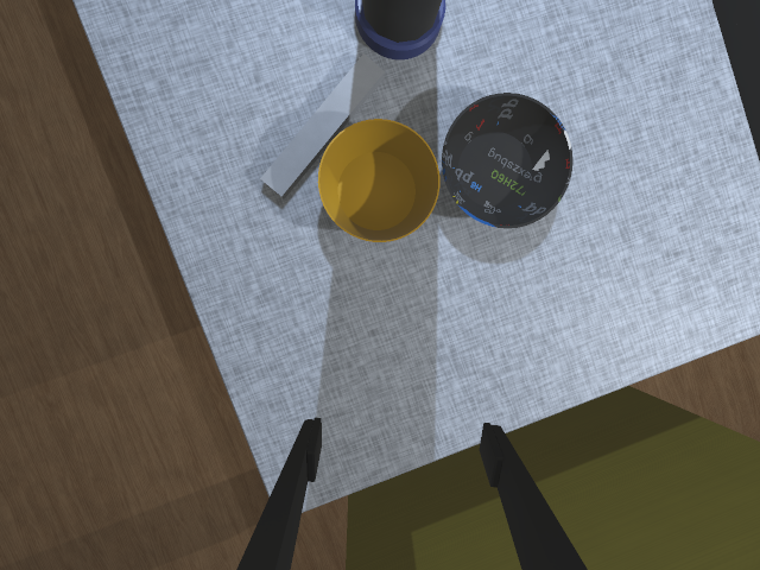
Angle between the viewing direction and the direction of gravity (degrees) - 4°
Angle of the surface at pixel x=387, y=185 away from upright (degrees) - 90°
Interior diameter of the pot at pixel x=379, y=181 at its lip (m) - 0.109m
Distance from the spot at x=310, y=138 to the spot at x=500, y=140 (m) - 0.195m
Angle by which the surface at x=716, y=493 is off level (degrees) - 90°
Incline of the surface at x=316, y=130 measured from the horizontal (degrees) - 0°
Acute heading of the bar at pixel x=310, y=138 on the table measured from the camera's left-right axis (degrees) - 50°
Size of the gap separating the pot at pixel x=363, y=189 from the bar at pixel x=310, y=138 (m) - 0.021m
